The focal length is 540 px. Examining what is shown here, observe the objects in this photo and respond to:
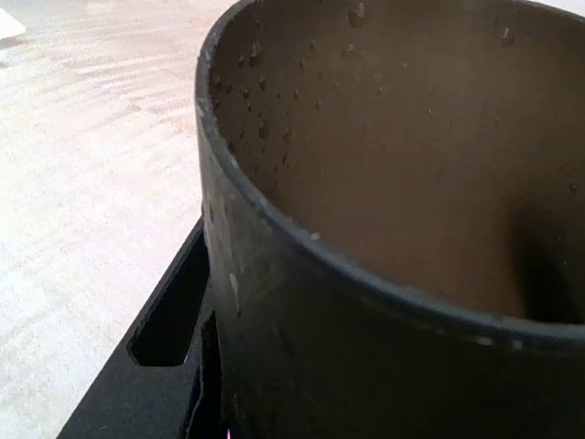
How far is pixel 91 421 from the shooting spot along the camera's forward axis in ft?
0.248

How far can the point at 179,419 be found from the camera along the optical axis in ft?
0.246

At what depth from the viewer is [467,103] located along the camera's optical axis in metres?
0.114

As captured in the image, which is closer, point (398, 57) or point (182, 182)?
point (398, 57)

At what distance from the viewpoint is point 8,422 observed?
160mm

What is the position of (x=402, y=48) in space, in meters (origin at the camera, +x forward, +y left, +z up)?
(0.111, -0.023, 0.036)

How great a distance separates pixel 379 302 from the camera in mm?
47

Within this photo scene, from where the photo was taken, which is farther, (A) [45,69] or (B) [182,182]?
(A) [45,69]

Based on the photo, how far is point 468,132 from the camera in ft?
0.376

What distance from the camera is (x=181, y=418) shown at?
2.97 inches

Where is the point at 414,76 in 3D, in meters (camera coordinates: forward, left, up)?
(0.113, -0.026, 0.030)

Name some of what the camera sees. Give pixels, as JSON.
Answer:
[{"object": "cup", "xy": [462, 253]}]

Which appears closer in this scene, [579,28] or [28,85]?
[579,28]

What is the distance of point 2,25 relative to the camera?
1.264 ft

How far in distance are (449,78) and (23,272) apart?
0.580 ft

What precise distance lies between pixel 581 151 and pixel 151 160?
22.7 cm

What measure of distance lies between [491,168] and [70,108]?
0.923 feet
